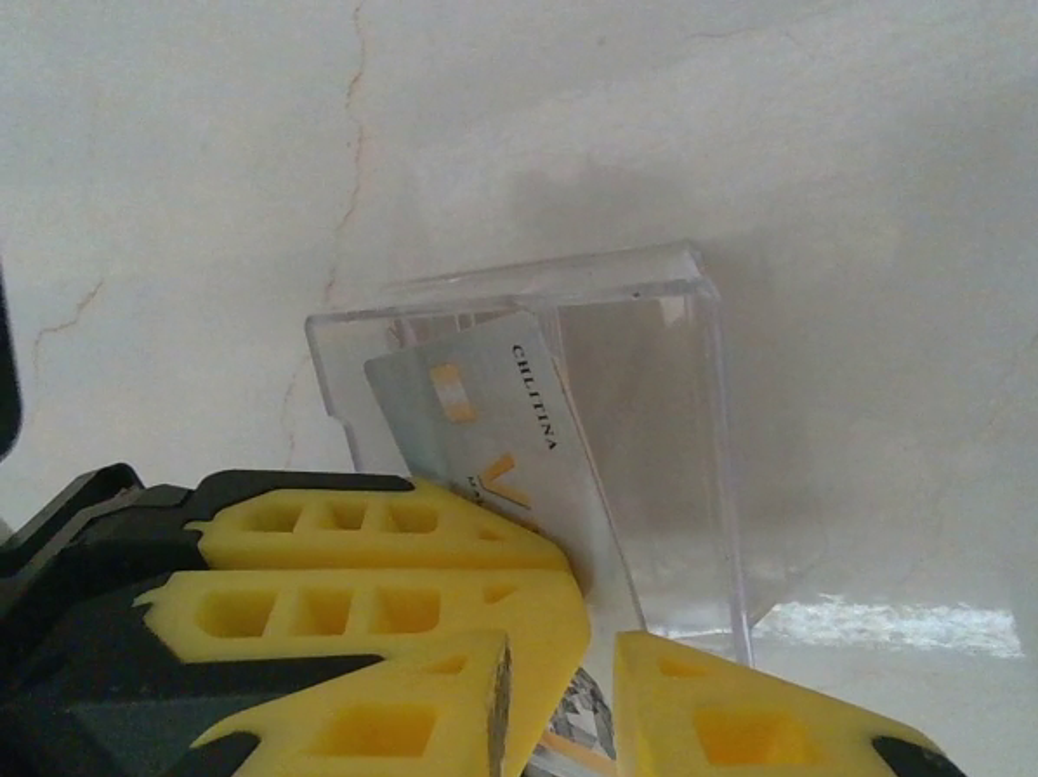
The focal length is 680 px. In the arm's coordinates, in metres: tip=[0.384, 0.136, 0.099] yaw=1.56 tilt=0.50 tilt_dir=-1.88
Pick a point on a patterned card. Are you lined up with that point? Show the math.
Patterned card: pixel (577, 737)
Going straight down, the gripper lands at: (629, 574)
Gap right in the image ≈ -0.010 m
Gap up in the image ≈ -0.039 m
Image right, in the arm's axes = (cos(yaw), sin(yaw)) = (cos(1.56), sin(1.56)) = (0.011, 1.000)
Image up, in the arm's axes = (-sin(yaw), cos(yaw)) = (-1.000, 0.011)
Move = gap right × image right + gap up × image up = -0.010 × (0.011, 1.000) + (-0.039) × (-1.000, 0.011) = (0.039, -0.010) m
Goal = tip + move = (0.384, 0.136) + (0.039, -0.010) = (0.423, 0.126) m
Distance to move = √(0.039² + (-0.010)²) = 0.040 m
Lined up (within 0.02 m)? 0.040 ≥ 0.02, so no
